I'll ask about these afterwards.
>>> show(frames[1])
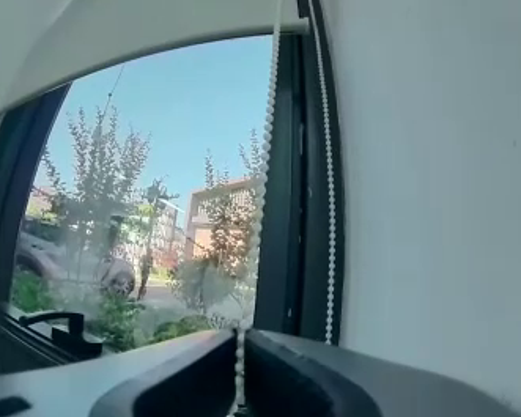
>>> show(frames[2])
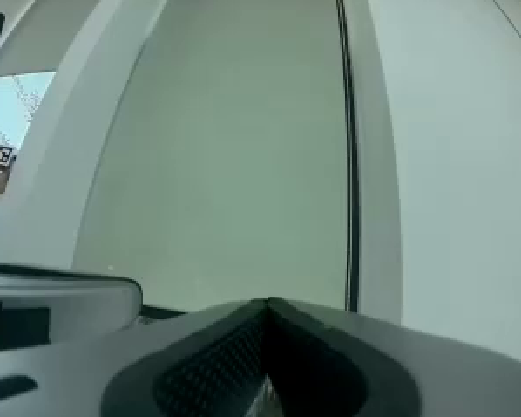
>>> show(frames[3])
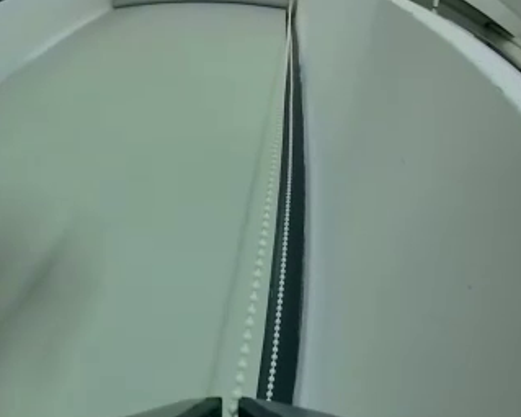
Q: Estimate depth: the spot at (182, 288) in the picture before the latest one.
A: The spot at (182, 288) in the picture before the latest one has a depth from the camera of 61.0 centimeters.
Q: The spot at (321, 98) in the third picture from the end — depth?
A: From the lens, the spot at (321, 98) in the third picture from the end is about 26.2 centimeters away.
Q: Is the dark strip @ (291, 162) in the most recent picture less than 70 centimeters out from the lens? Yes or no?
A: yes
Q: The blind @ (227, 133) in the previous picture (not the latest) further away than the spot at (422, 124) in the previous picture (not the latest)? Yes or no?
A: yes
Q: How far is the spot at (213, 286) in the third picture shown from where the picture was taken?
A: The z-distance from the camera to the spot at (213, 286) in the third picture shown is 21.4 centimeters.
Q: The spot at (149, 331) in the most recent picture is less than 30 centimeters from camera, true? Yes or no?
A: yes
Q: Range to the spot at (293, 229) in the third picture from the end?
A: Along the camera's viewing axis, the spot at (293, 229) in the third picture from the end is 26.5 centimeters out.
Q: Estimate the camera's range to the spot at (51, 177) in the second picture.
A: The distance between the lens and the spot at (51, 177) in the second picture is 49.2 centimeters.
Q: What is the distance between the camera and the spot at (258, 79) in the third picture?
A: The image puts the spot at (258, 79) in the third picture at a depth of 47.7 centimeters.
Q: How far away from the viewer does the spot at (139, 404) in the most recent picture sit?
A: Seen from the camera, the spot at (139, 404) in the most recent picture lies at a depth of 13.8 centimeters.
